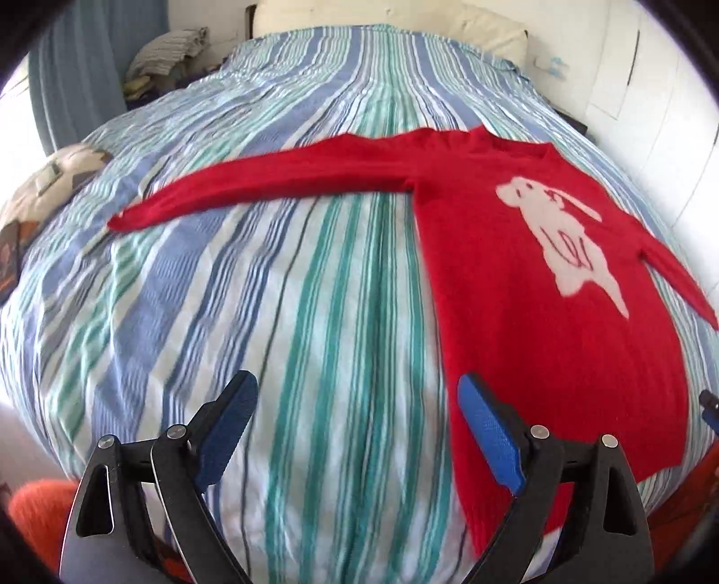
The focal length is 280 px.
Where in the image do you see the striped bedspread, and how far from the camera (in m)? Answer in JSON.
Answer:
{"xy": [292, 315], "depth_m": 0.168}

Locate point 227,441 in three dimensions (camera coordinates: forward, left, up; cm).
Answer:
(7.7, 4.3, -4.8)

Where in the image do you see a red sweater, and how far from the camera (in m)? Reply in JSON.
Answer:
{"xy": [530, 288], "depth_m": 0.178}

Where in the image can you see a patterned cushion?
[54, 180]

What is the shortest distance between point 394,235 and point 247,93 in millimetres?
648

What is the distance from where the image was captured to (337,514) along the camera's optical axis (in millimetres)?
108

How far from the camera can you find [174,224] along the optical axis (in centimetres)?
21.2

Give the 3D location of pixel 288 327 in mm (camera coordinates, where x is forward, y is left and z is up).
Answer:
(163, 40, -18)

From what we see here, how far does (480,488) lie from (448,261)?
0.15 m

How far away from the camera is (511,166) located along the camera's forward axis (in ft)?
0.98

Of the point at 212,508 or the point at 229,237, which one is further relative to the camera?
the point at 229,237

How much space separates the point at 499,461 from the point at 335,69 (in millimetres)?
1119

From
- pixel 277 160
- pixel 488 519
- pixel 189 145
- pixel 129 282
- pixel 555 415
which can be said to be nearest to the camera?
pixel 488 519

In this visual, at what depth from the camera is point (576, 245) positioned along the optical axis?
8.62 inches

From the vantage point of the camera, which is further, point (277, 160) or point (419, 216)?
point (277, 160)

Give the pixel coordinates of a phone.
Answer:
[9,261]

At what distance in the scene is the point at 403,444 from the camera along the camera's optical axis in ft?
0.42

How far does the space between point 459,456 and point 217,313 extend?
0.17 metres

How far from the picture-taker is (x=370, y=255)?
20.0 cm

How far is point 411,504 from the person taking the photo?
111 millimetres

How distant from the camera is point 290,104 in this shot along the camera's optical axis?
0.44 metres
